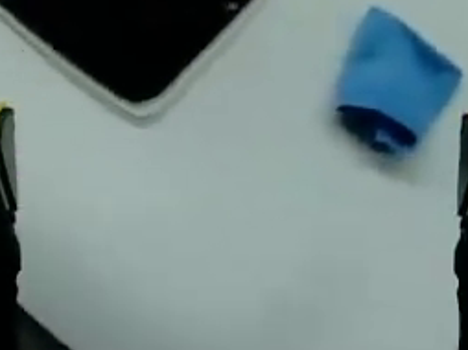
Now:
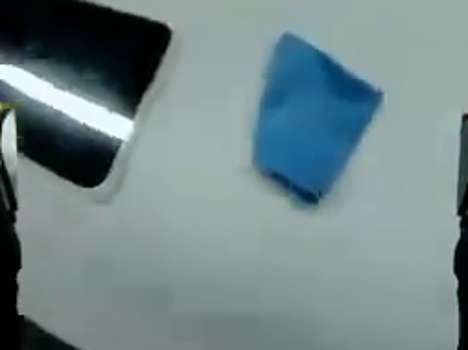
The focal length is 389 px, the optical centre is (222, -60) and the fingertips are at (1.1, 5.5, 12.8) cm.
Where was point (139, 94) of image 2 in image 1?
[216, 29]
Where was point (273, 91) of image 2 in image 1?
[363, 46]
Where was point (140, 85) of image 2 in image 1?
[220, 21]
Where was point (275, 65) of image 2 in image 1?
[364, 27]
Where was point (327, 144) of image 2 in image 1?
[412, 106]
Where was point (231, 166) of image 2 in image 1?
[305, 110]
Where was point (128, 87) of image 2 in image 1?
[203, 21]
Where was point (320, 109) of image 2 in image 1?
[407, 73]
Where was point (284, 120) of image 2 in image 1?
[374, 73]
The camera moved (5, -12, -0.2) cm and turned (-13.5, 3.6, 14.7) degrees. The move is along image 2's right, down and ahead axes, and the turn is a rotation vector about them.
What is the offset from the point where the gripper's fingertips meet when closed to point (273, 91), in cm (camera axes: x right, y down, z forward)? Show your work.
Match in image 1: (363, 46)
Lens distortion: significant, but it mostly cancels in the depth
Without the rotation = (363, 46) rotated by (13.5, -3.6, -14.7) degrees = (343, -82)
Disparity in y = -82 - 91 = -173 px
Pixels from centre = -82 - (-60) = -22 px
Depth = (focal length * move down - pixels from centre * move ahead) / disparity = (389 * (-12) - (-22) * (-0.2)) / (-173) = (-4668 - 4.4) / (-173) = -4672.4 / (-173) = 27.0 cm
Right of the camera ~ 3.8 cm
Down from the camera ~ 11.1 cm
From the fingertips = (right, down, depth) - fingertips = (3.8, 11.1, 27.0) - (1.1, 5.5, 12.8) = (2.7, 5.6, 14.2) cm
Is that point where the fingertips would close? no
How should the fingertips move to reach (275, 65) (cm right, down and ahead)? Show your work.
Match in image 1: (364, 27)
Lens distortion: significant, but it mostly cancels in the depth
Without the rotation = (364, 27) rotated by (13.5, -3.6, -14.7) degrees = (341, -100)
Disparity in y = -100 - 65 = -165 px
Pixels from centre = -100 - (-60) = -40 px
Depth = (focal length * move down - pixels from centre * move ahead) / disparity = (389 * (-12) - (-40) * (-0.2)) / (-165) = (-4668 - 8) / (-165) = -4676 / (-165) = 28.3 cm
Right of the camera ~ 4.0 cm
Down from the camera ~ 9.5 cm
From the fingertips = (right, down, depth) - fingertips = (4.0, 9.5, 28.3) - (1.1, 5.5, 12.8) = (2.9, 4.0, 15.5) cm
Is that point where the fingertips would close? no
